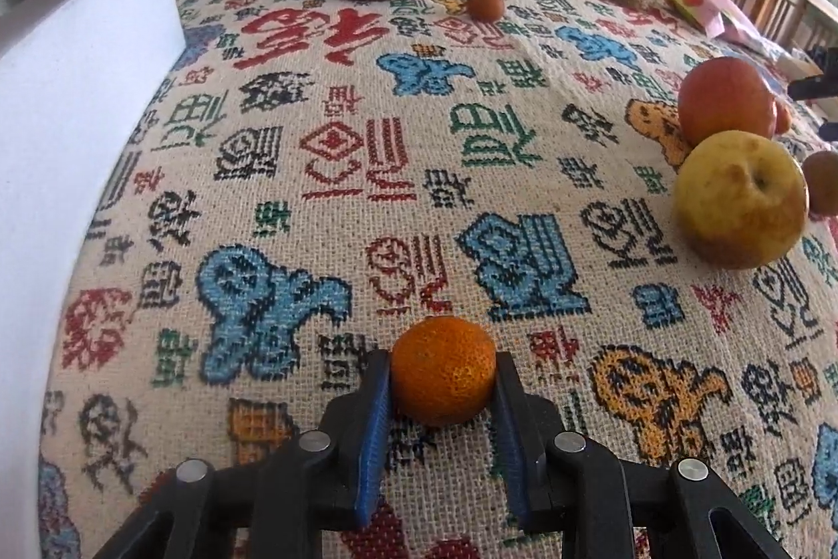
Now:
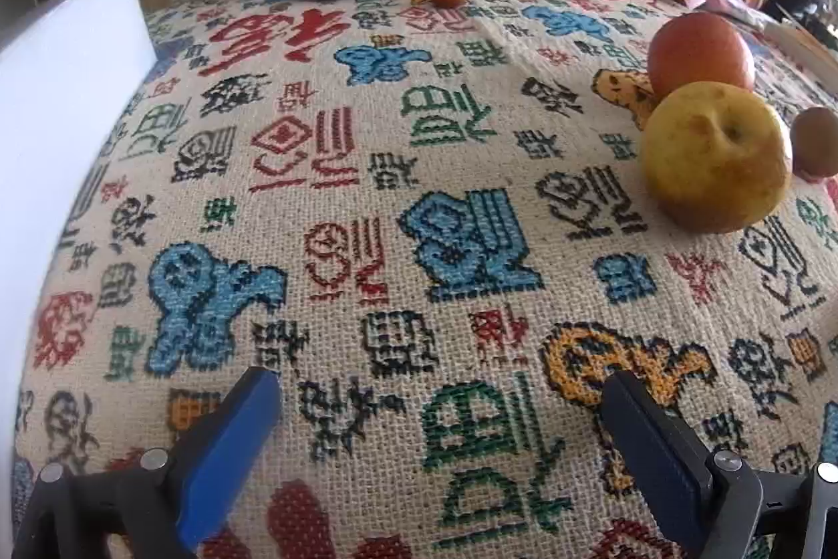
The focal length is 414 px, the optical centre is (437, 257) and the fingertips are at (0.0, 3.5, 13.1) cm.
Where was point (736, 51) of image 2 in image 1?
[763, 98]
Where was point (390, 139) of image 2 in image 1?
[442, 156]
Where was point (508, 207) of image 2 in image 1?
[558, 233]
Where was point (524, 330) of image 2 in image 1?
[575, 350]
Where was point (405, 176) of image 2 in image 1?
[460, 196]
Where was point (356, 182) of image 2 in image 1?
[413, 197]
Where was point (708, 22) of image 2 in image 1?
[739, 69]
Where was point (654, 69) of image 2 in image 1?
[685, 106]
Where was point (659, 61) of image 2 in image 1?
[690, 100]
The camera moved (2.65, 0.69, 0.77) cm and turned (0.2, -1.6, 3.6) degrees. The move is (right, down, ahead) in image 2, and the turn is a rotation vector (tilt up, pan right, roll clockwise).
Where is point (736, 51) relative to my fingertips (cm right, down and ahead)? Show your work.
Same point in image 1: (763, 98)
Lens distortion: too large to triangulate
Estimated depth ~ 15.5 cm
Right of the camera ~ 15.8 cm
Down from the camera ~ -10.9 cm
From the fingertips = (right, down, depth) - fingertips = (15.8, -10.9, 15.5) - (0.0, 3.5, 13.1) = (15.8, -14.4, 2.4) cm
Would closing now pinch that exact spot? no
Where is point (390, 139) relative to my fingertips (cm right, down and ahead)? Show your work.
Same point in image 1: (442, 156)
Lens distortion: small
Without the rotation = (442, 156) rotated by (-0.2, 1.6, -3.6) degrees = (447, 157)
Parallax in x = 447 - 390 = 57 px
Pixels from centre = 447 - 437 = 10 px
Depth = (focal length * move right - pixels from centre * move ahead) / parallax = (414 * 2.65 - 10 * 0.77) / 57 = (1097.1 - 7.7) / 57 = 1089.4 / 57 = 19.1 cm
Right of the camera ~ -2.2 cm
Down from the camera ~ -5.6 cm
From the fingertips = (right, down, depth) - fingertips = (-2.2, -5.6, 19.1) - (0.0, 3.5, 13.1) = (-2.2, -9.1, 6.0) cm
Would closing now pinch that exact spot? no
